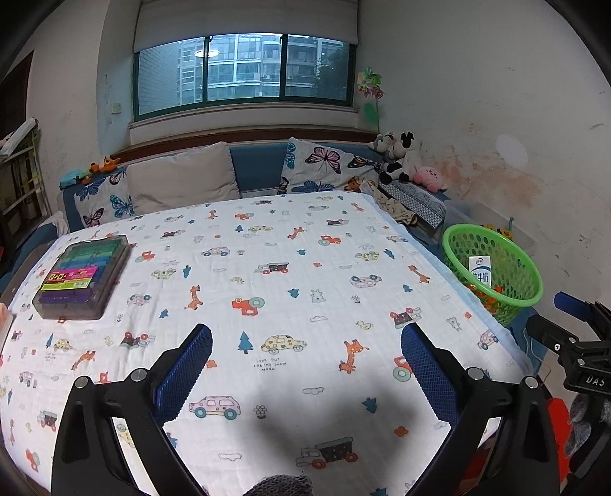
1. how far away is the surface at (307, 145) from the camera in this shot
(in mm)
1222 millimetres
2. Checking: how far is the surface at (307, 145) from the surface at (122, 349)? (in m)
1.284 metres
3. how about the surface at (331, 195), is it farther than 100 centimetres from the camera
No
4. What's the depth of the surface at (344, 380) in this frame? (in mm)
230 millimetres
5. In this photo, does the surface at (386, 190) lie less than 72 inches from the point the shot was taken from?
Yes
